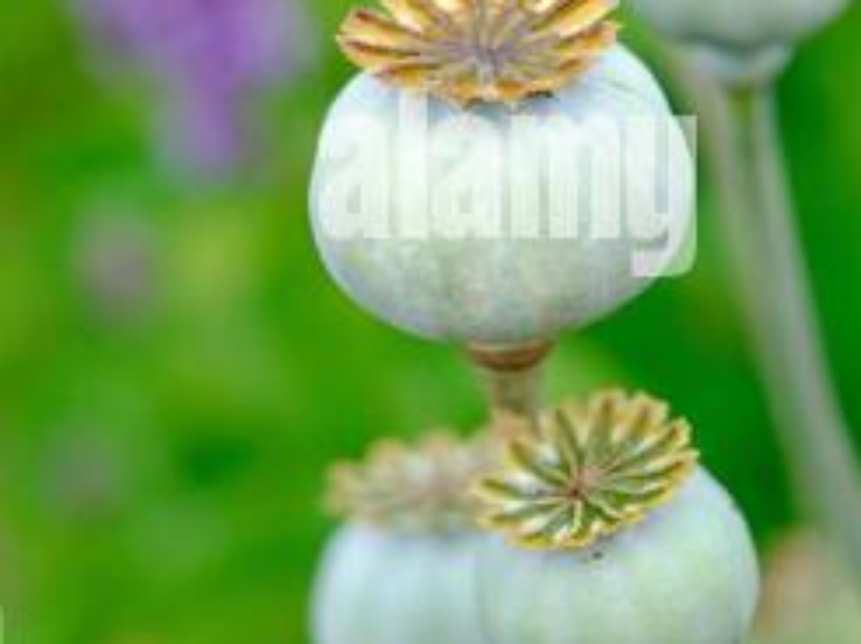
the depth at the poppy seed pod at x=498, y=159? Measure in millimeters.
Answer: 473 millimeters
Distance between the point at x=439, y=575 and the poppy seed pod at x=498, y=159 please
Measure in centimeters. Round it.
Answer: 12 centimeters
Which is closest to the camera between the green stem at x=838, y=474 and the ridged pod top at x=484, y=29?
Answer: the ridged pod top
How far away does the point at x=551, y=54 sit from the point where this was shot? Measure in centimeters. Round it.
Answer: 48 centimeters
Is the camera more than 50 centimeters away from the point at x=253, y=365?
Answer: yes
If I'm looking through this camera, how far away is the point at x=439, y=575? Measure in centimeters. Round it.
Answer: 58 centimeters
